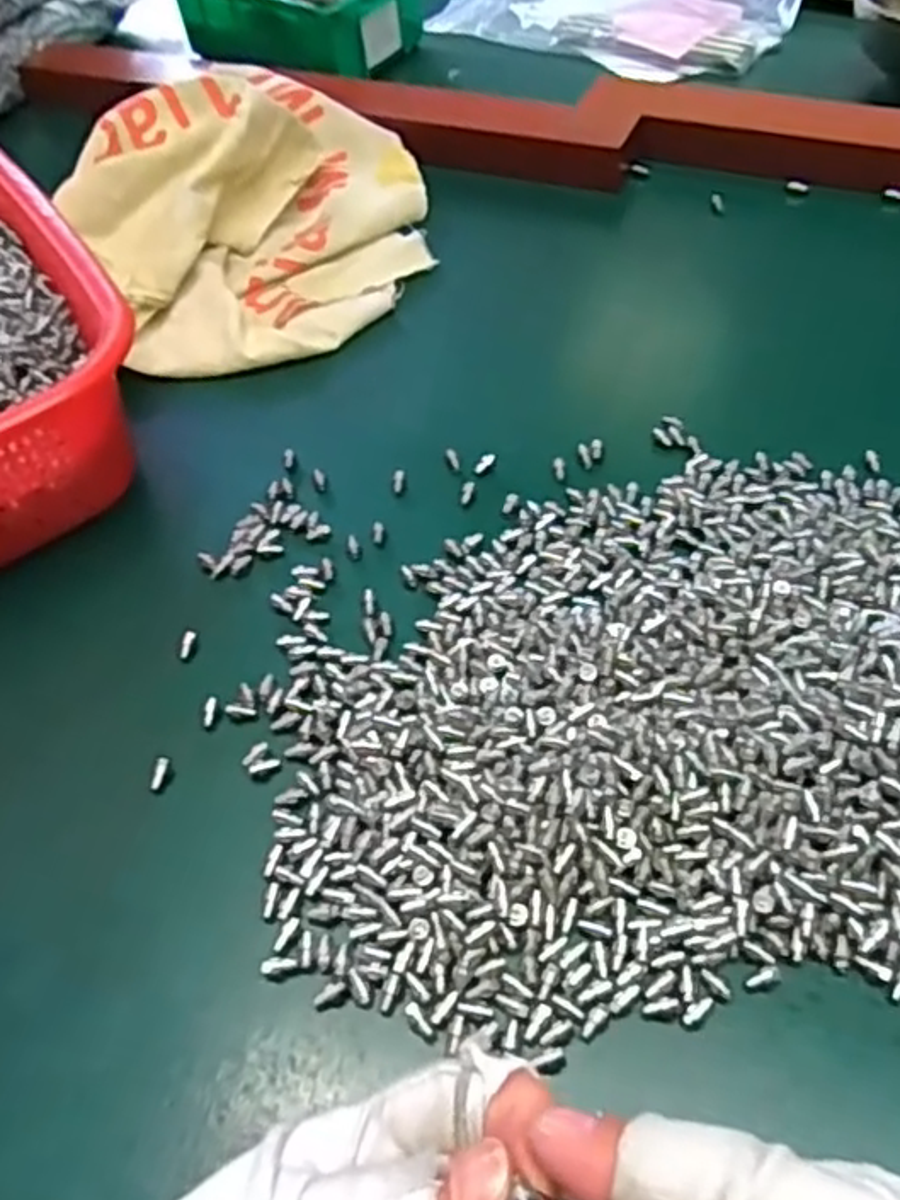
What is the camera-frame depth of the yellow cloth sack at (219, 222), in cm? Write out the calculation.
Edge pixels: (52, 202), (427, 202)
Physical size across the view ≈ 18.8 cm
Size in pixels = 427 - 52 = 375 px
Focal length ≈ 980 px
Depth = focal length · physical size / size in pixels = 980 · 18.8 / 375 = 49.1 cm
